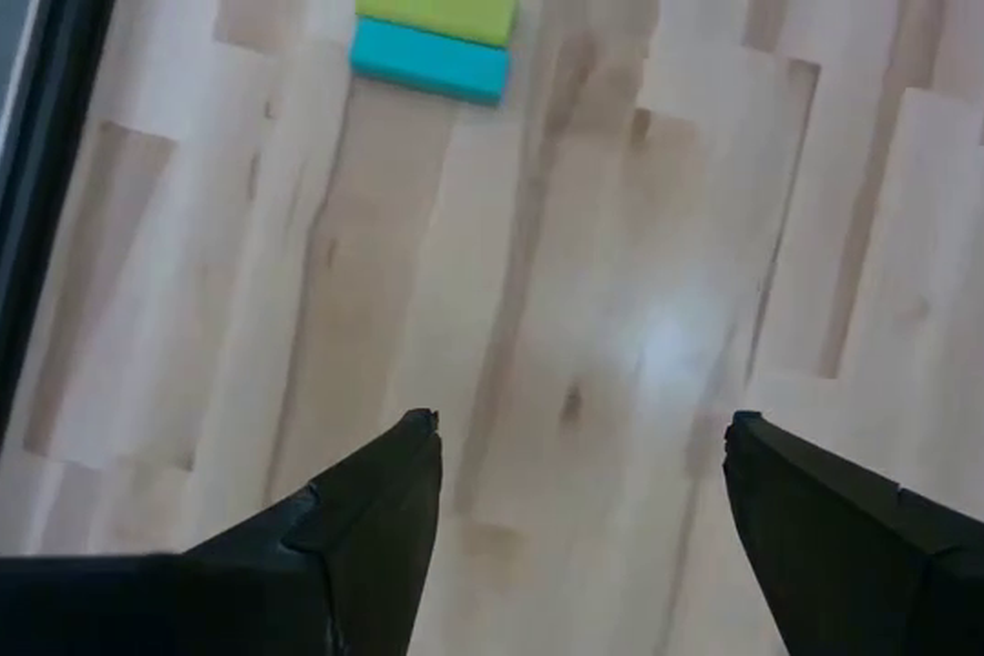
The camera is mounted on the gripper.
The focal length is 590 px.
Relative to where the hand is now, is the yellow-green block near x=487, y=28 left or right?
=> left
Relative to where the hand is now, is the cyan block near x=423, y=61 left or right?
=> left
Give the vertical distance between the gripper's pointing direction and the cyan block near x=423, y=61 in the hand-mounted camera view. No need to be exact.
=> 8 cm up
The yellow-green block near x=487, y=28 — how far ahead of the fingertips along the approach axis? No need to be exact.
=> 22 cm
